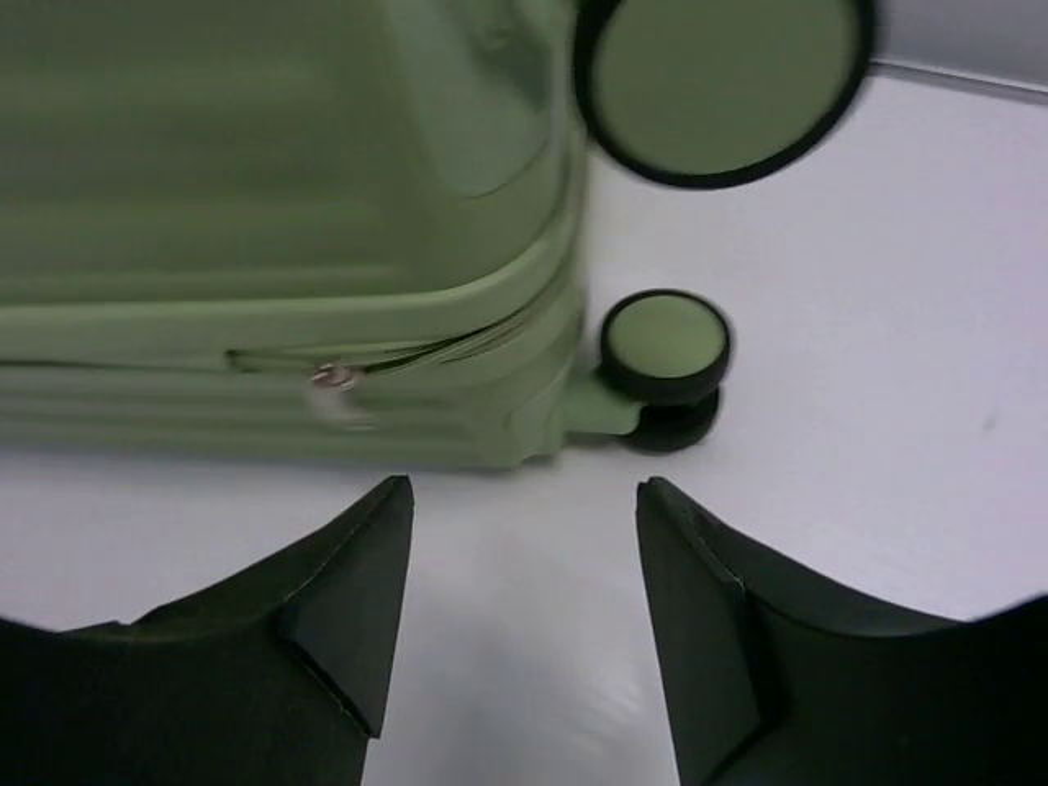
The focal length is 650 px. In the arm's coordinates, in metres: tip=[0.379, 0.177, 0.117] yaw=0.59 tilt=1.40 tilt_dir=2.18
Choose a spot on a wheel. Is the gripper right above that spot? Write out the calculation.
Wheel: pixel (664, 336)
Spot straight below the gripper: (567, 623)
Gap right in the image ~ 0.047 m
Gap up in the image ~ 0.094 m
Image right, in the arm's axes = (cos(yaw), sin(yaw)) = (cos(0.59), sin(0.59)) = (0.831, 0.556)
Image up, in the arm's axes = (-sin(yaw), cos(yaw)) = (-0.556, 0.831)
Move = gap right * image right + gap up * image up = 0.047 * (0.831, 0.556) + 0.094 * (-0.556, 0.831) = (-0.013, 0.104) m
New position = tip + move = (0.379, 0.177) + (-0.013, 0.104) = (0.366, 0.281) m
Length of the move = sqrt((-0.013)**2 + 0.104**2) = 0.105 m
Lined up (within 0.02 m)? 0.105 >= 0.02, so no
